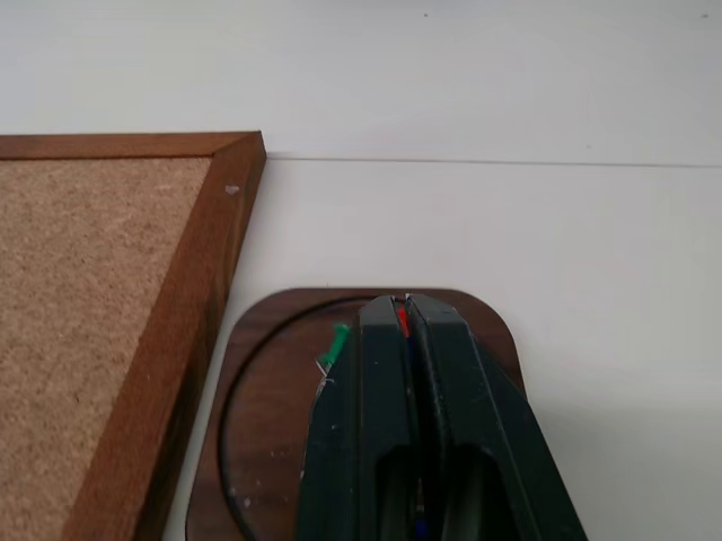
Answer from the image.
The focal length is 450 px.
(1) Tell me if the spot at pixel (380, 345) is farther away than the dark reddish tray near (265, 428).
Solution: No.
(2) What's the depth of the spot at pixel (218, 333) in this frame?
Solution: 147 millimeters.
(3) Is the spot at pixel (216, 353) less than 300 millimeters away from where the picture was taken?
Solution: Yes.
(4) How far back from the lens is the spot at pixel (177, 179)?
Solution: 191 millimeters.
